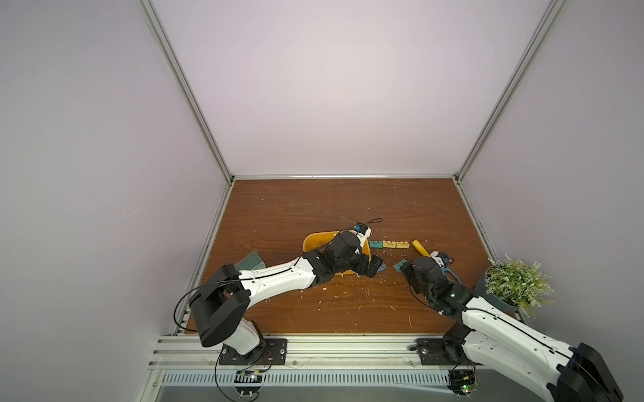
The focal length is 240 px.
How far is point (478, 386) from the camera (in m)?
0.68
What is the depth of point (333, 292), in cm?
86.6
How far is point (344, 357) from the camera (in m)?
0.74
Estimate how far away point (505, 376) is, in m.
0.54
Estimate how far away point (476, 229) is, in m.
1.06
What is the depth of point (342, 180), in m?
1.24
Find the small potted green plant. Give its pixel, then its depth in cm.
(535, 283), 68.4 cm
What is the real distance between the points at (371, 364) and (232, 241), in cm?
68.7
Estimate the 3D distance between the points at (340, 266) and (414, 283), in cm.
24.3
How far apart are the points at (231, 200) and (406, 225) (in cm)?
82.1
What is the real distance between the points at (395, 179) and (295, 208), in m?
0.53
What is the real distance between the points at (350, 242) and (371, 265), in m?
0.14
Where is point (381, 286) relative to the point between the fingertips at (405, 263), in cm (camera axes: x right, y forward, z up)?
-7.9, 2.7, -9.2
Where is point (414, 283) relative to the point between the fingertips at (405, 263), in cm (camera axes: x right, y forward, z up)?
-1.2, -12.3, -3.0
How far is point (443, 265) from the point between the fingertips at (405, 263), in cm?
13.2
